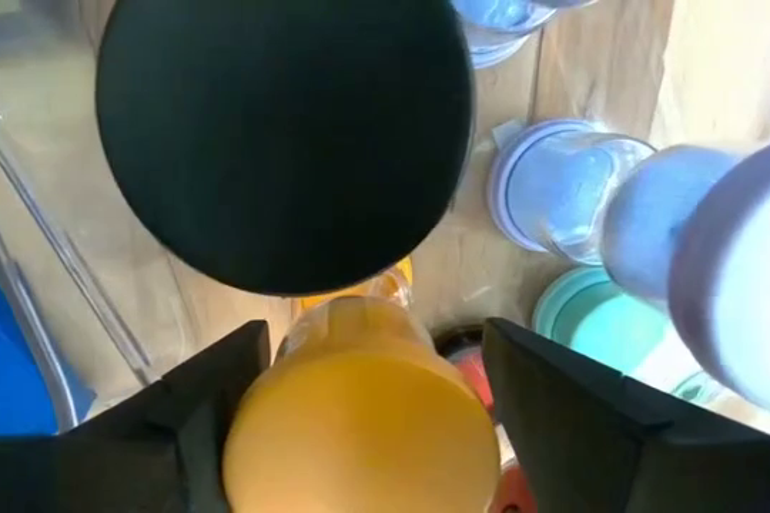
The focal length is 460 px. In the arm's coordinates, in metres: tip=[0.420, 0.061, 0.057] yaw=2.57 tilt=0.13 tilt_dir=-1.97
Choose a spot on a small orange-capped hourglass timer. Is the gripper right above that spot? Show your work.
Small orange-capped hourglass timer: at (361, 428)
Where the gripper would land: (385, 336)
Offset right in the picture ≈ -0.006 m
Offset up in the picture ≈ 0.004 m
Picture right, in the arm's axes = (cos(yaw), sin(yaw)) = (cos(2.57), sin(2.57)) = (-0.841, 0.541)
Picture up, in the arm's axes = (-sin(yaw), cos(yaw)) = (-0.541, -0.841)
Move = offset right × picture right + offset up × picture up = -0.006 × (-0.841, 0.541) + 0.004 × (-0.541, -0.841) = (0.003, -0.007) m
Target = tip + move = (0.420, 0.061) + (0.003, -0.007) = (0.423, 0.054) m
Distance to move = √(0.003² + (-0.007)²) = 0.008 m
Lined up (within 0.02 m)? 0.008 < 0.02, so yes
